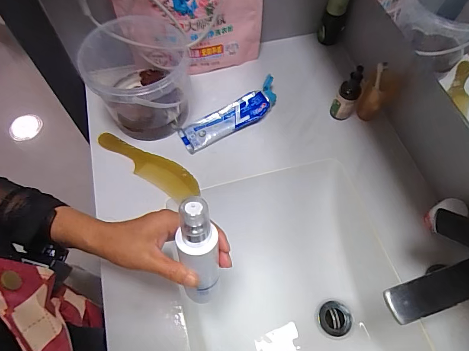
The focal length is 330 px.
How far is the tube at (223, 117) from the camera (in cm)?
59.4
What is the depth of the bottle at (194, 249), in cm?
33.0
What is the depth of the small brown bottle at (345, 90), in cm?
57.4
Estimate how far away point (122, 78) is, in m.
0.486
